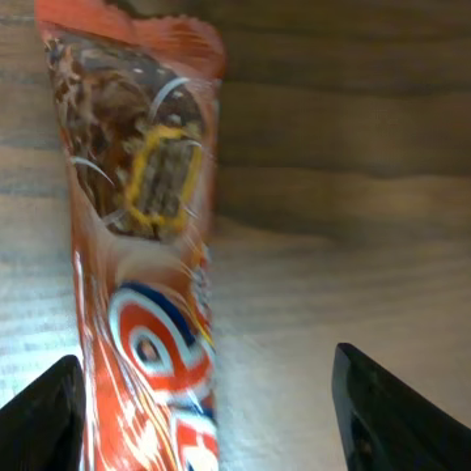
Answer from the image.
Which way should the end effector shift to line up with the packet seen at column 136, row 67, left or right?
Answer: The packet seen at column 136, row 67? left.
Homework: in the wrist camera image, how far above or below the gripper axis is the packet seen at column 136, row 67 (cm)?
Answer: The packet seen at column 136, row 67 is 6.5 centimetres up.
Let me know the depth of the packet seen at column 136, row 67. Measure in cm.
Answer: Estimated at 10.7 centimetres.
